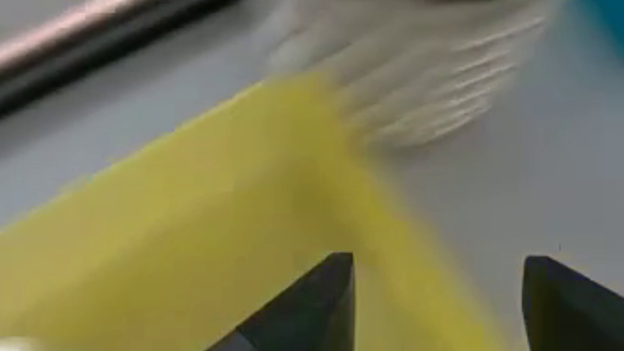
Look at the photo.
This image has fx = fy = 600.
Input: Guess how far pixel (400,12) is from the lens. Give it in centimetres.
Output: 20
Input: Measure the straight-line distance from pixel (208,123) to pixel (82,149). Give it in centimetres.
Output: 10
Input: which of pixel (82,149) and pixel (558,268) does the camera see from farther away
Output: pixel (82,149)
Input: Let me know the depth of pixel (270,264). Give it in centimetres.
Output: 30
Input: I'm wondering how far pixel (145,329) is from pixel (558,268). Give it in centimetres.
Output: 24
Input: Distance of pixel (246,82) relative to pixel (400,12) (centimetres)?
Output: 14
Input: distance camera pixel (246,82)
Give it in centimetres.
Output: 33
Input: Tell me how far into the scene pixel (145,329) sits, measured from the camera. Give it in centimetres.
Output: 29
